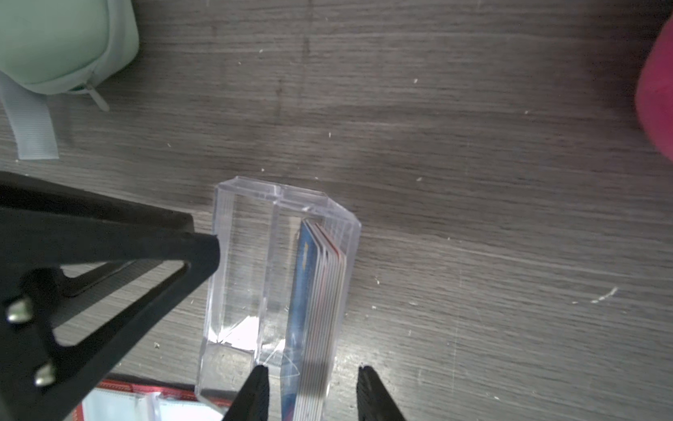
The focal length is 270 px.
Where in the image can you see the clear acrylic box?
[236, 252]

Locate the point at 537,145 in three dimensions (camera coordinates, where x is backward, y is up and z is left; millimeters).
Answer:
(-140, 29, -95)

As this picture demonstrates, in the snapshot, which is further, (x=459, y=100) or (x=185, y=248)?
(x=459, y=100)

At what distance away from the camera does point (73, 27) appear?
0.462 feet

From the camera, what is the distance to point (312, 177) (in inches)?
6.20

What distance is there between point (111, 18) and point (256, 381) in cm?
19.2

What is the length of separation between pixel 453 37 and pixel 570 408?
186mm

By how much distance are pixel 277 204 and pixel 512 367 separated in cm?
15.2

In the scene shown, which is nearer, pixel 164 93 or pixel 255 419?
pixel 255 419

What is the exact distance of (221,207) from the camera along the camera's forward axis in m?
0.159

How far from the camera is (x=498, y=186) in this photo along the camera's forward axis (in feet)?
0.472

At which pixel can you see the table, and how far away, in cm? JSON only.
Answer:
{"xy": [490, 166], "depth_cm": 14.4}

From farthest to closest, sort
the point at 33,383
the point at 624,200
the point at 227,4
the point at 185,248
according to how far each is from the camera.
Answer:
the point at 227,4 → the point at 624,200 → the point at 185,248 → the point at 33,383

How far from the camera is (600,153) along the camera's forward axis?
0.137m

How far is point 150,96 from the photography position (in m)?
0.169

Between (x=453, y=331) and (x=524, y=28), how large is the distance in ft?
0.471

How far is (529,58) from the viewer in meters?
0.138

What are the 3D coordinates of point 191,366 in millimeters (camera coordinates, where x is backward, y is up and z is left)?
(-180, -103, 102)

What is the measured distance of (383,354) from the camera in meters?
0.159
